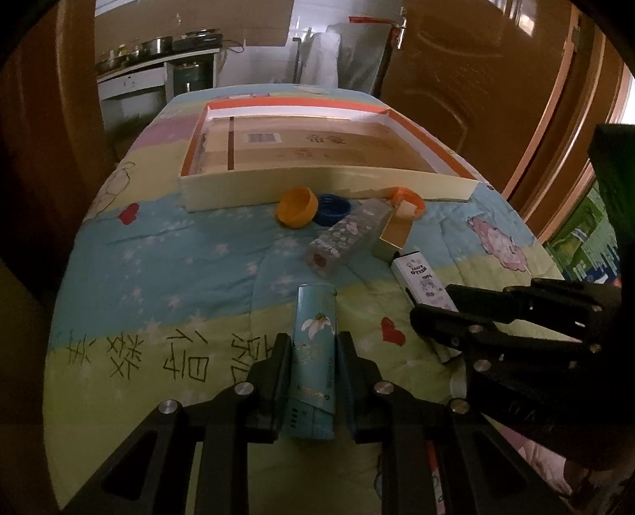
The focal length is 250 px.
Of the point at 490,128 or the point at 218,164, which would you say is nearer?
the point at 218,164

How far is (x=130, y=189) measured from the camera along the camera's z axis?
187 mm

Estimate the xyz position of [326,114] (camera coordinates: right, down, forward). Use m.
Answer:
(0.014, -0.227, 0.353)

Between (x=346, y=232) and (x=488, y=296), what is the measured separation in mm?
98

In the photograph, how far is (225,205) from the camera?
0.599 feet

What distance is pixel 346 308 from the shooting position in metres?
0.14

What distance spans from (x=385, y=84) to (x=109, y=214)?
1.26m

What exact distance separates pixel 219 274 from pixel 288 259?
1.75 inches

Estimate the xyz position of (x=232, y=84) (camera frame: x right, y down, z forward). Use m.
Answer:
(-0.655, -1.383, 1.561)

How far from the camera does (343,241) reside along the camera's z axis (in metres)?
0.15

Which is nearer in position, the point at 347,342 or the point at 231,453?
the point at 231,453

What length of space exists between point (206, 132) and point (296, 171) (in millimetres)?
184

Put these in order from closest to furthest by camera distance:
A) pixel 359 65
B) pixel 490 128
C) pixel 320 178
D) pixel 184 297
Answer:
pixel 184 297 < pixel 320 178 < pixel 490 128 < pixel 359 65

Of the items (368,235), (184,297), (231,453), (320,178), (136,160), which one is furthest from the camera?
(136,160)

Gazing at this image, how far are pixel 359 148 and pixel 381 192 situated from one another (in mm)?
103

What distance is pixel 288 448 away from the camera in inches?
3.50

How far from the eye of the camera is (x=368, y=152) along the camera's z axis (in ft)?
0.92

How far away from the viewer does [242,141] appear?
259 mm

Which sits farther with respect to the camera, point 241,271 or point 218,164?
point 218,164

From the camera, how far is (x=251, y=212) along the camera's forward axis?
18.5 cm

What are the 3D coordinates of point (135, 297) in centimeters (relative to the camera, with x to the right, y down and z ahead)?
(-11.0, 2.2, 12.2)

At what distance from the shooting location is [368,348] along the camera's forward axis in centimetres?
12.9

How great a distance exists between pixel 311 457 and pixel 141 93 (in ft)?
6.93
